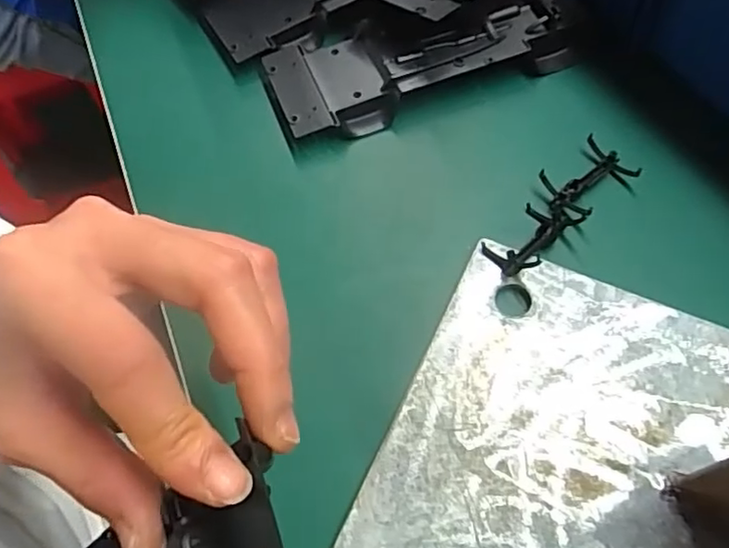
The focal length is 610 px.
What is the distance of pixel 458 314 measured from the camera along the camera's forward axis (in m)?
0.301

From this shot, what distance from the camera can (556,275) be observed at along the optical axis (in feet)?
1.005

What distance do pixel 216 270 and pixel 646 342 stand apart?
0.216 meters

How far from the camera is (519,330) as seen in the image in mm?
294

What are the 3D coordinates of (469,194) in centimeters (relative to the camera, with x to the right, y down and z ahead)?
(5.9, -4.5, 34.2)

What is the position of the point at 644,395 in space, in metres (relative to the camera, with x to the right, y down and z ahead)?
(0.127, 0.055, 0.276)

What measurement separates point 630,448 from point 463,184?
16.2cm

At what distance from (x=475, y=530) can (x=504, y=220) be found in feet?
0.522

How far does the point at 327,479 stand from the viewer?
26.6 centimetres

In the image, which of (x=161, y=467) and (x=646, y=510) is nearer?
(x=161, y=467)

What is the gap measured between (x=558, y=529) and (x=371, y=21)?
1.012 ft

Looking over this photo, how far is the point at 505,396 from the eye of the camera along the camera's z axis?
279mm

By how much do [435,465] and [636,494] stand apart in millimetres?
85

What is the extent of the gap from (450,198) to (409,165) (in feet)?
0.110

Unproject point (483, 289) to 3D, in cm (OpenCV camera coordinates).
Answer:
(6.0, 0.8, 30.7)

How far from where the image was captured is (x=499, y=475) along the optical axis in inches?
10.35

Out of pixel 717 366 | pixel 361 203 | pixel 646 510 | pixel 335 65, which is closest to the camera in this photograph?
pixel 646 510

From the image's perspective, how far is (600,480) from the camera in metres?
0.259

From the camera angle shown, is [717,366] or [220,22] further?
[220,22]

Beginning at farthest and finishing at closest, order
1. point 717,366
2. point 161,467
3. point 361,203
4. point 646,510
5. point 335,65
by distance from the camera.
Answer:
1. point 335,65
2. point 361,203
3. point 717,366
4. point 646,510
5. point 161,467

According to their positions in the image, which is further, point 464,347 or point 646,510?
point 464,347

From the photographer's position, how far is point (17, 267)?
15.5cm

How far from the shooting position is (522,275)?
307 mm
